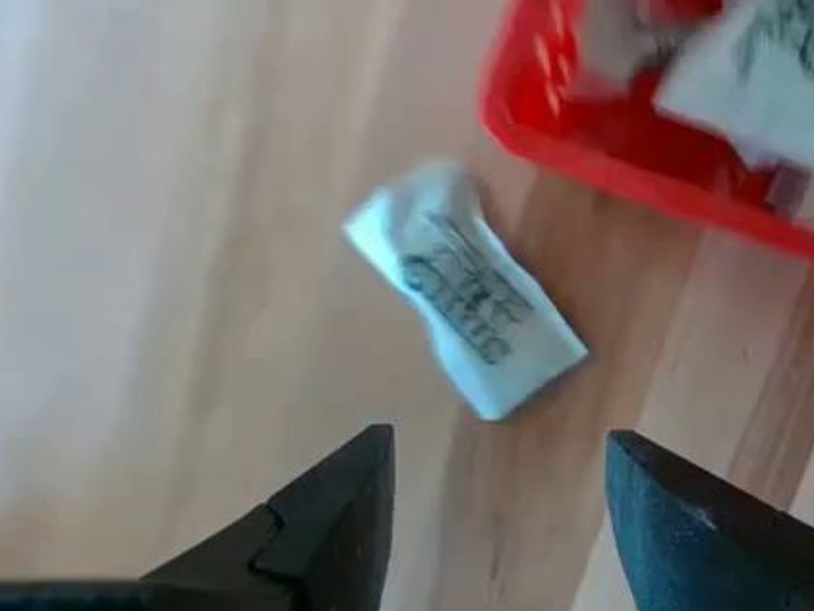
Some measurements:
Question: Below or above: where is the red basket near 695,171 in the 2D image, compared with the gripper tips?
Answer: Above

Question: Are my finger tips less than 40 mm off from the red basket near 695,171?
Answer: No

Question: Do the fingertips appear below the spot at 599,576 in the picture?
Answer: No

